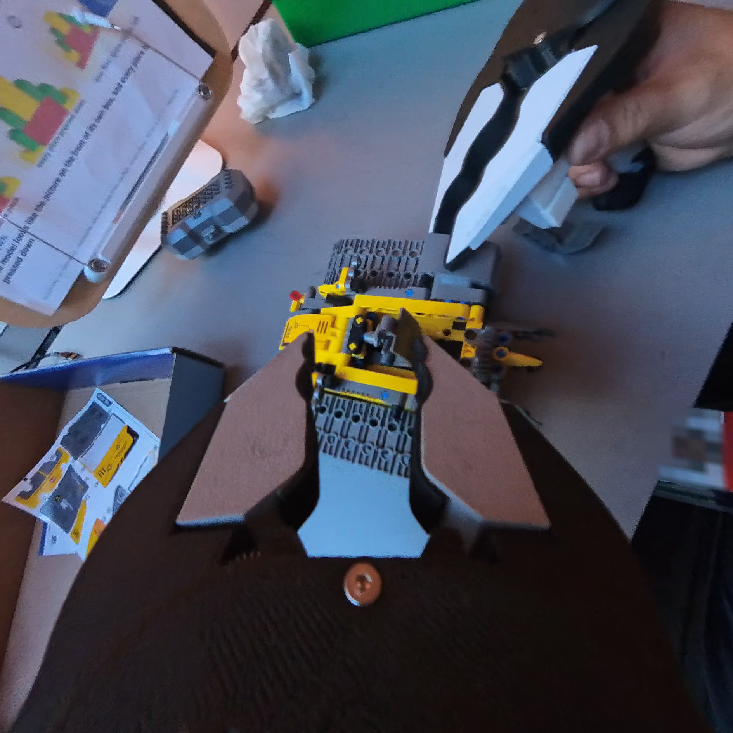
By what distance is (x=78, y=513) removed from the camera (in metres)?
0.297

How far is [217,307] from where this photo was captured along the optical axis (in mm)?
318

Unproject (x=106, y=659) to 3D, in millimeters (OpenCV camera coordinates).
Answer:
(-36, 40, 43)

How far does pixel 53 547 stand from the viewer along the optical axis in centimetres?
30.0

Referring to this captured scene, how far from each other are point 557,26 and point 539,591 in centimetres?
22.3

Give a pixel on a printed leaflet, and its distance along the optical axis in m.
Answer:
[80,461], 0.310 m

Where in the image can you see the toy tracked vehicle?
(390, 340)

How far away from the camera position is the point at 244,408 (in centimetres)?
9.0

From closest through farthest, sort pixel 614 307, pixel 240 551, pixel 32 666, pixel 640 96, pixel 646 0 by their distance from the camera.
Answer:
pixel 240 551
pixel 646 0
pixel 640 96
pixel 614 307
pixel 32 666

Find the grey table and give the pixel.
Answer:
(376, 162)

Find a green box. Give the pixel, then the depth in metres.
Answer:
(376, 13), 0.331 metres

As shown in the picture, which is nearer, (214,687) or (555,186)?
(214,687)

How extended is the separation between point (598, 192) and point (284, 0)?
390 millimetres

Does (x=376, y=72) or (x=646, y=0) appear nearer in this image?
(x=646, y=0)

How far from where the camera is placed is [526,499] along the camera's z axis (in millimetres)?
67

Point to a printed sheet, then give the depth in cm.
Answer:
[94,126], 26.2 cm

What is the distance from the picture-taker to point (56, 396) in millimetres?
346

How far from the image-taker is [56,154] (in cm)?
25.3

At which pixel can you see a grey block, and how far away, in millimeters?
(211, 215), 297 millimeters

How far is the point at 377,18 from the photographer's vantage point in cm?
33.4

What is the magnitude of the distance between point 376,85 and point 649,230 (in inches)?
11.59

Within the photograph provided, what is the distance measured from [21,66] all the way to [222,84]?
0.150 metres

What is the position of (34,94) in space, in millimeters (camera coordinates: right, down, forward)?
(-256, -210, 240)
